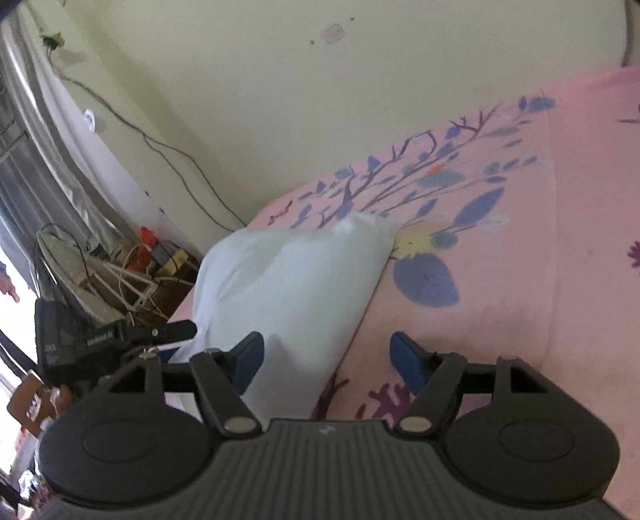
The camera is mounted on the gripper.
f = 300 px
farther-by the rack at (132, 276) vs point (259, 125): 0.169 meters
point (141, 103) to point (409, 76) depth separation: 0.262 meters
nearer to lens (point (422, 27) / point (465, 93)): point (422, 27)
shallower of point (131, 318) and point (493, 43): point (493, 43)
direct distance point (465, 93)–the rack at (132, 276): 0.851 meters
